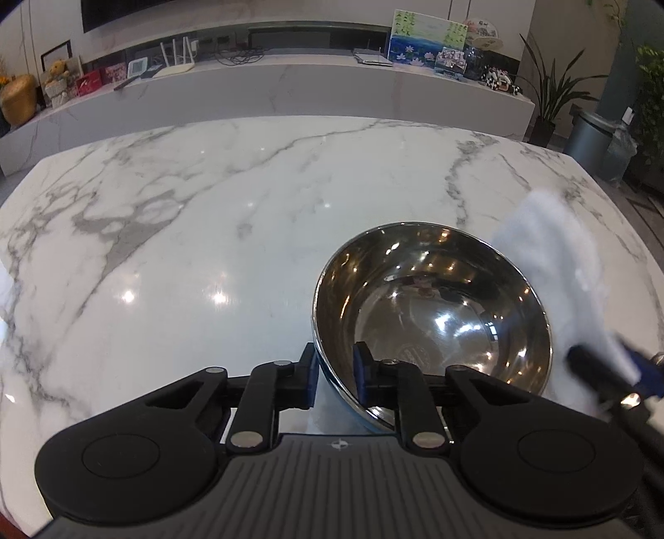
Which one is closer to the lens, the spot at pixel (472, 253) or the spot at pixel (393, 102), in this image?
the spot at pixel (472, 253)

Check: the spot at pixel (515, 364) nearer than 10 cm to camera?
no

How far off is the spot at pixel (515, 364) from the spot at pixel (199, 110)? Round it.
approximately 151 cm

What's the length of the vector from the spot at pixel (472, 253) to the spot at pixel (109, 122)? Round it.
approximately 173 cm

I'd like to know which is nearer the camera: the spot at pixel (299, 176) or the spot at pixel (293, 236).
the spot at pixel (293, 236)

